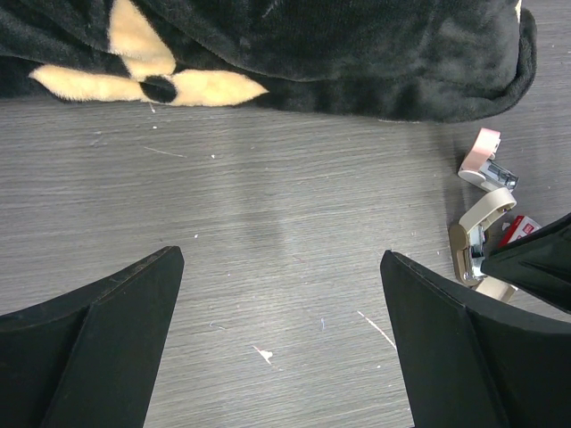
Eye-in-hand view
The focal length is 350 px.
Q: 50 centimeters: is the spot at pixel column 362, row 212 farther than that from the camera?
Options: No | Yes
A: No
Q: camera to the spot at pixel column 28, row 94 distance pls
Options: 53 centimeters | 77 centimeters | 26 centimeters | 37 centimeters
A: 26 centimeters
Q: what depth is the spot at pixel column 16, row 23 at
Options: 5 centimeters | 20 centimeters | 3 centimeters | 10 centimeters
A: 20 centimeters
